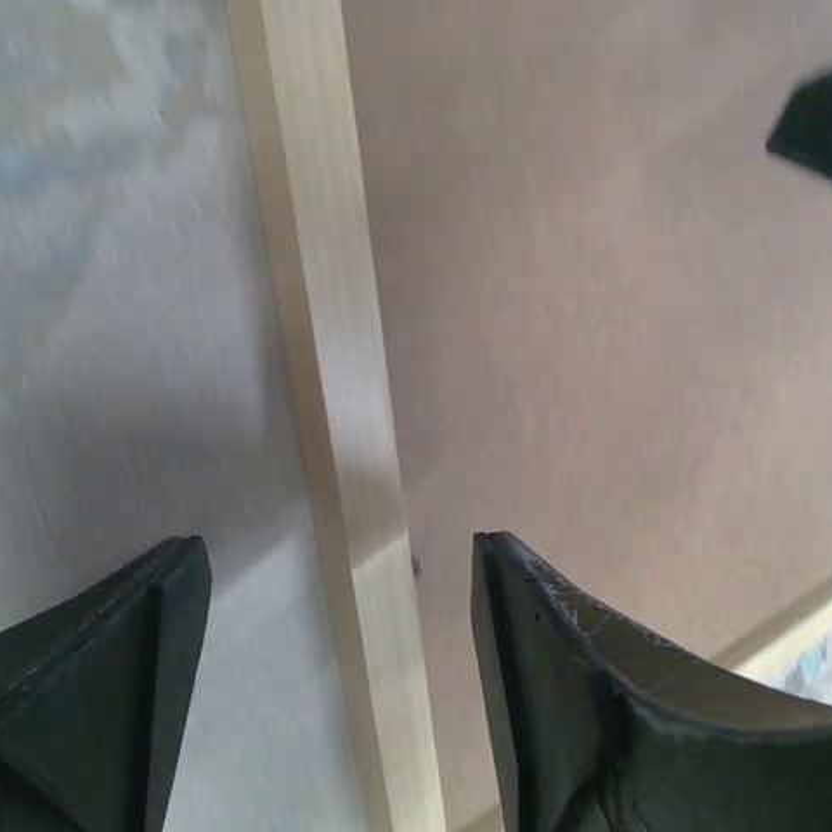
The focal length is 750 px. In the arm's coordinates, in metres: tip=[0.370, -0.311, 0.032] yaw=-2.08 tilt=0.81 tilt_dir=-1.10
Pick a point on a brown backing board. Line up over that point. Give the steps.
Brown backing board: pixel (689, 337)
Where the gripper would land: (301, 522)
Offset right in the picture ≈ 0.125 m
Offset up in the picture ≈ 0.037 m
Picture right, in the arm's axes = (cos(yaw), sin(yaw)) = (cos(-2.08), sin(-2.08)) = (-0.487, -0.873)
Picture up, in the arm's axes = (-sin(yaw), cos(yaw)) = (0.873, -0.487)
Move = offset right × picture right + offset up × picture up = 0.125 × (-0.487, -0.873) + 0.037 × (0.873, -0.487) = (-0.029, -0.127) m
Target = tip + move = (0.370, -0.311) + (-0.029, -0.127) = (0.341, -0.438) m
Length of the move = √((-0.029)² + (-0.127)²) = 0.130 m
Lined up to begin with (within 0.02 m)? 0.130 ≥ 0.02, so no
